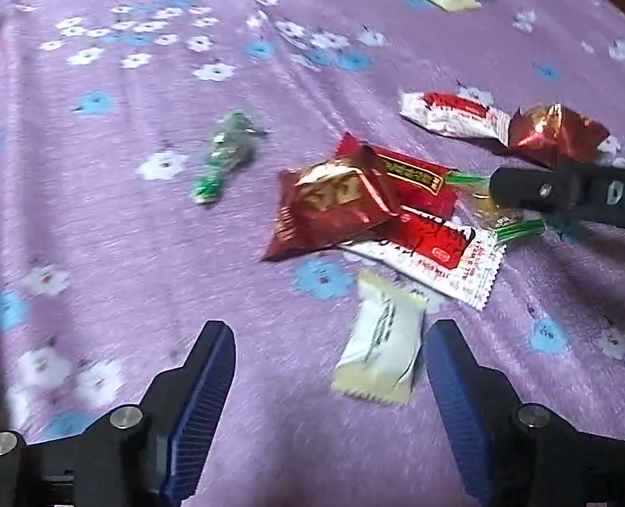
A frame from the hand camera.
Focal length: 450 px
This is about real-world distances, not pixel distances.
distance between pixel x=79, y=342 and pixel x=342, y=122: 18.6 centimeters
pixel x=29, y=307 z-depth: 16.8 centimeters
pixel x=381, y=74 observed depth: 29.3 centimeters
